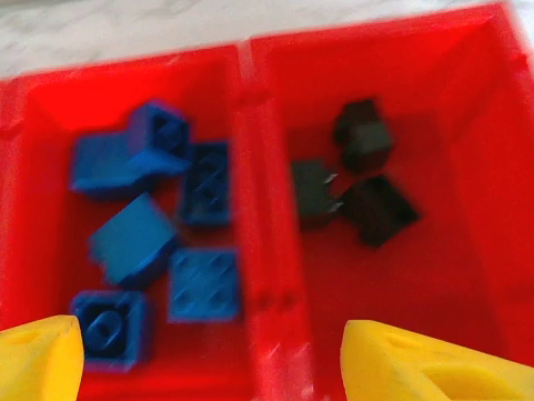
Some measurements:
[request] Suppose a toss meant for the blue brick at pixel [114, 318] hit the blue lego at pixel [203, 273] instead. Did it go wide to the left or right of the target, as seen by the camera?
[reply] Right.
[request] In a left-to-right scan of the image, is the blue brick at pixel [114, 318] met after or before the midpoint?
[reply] Before.
